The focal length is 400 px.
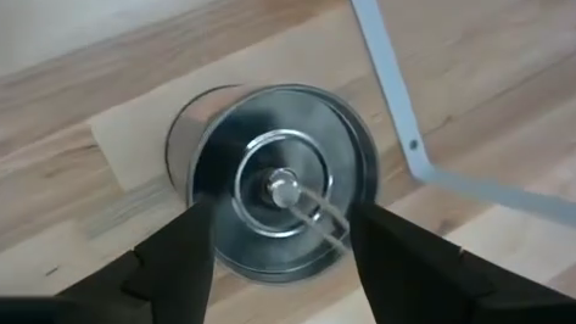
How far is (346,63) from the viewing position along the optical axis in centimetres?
24.3

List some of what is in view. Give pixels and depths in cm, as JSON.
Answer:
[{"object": "cup", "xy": [277, 178], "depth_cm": 14.2}]

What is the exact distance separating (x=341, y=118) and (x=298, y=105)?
0.019m

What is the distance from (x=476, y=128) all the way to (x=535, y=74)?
0.065 metres

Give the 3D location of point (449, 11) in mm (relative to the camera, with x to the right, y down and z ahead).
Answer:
(106, -100, 268)

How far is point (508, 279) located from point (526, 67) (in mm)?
287

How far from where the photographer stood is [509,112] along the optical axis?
0.997 feet

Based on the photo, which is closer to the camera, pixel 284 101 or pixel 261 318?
pixel 284 101

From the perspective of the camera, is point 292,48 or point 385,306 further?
point 292,48

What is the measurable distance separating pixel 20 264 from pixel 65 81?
0.309ft

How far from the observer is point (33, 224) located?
0.184m

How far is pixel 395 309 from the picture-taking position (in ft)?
0.277

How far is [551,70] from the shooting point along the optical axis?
31.4cm

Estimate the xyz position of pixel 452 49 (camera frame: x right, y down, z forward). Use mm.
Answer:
(110, -76, 274)

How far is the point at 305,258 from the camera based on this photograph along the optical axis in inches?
6.20

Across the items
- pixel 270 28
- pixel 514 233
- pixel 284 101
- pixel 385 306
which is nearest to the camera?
pixel 385 306

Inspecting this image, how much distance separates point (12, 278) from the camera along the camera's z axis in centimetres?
18.4

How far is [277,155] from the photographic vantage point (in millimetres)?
145
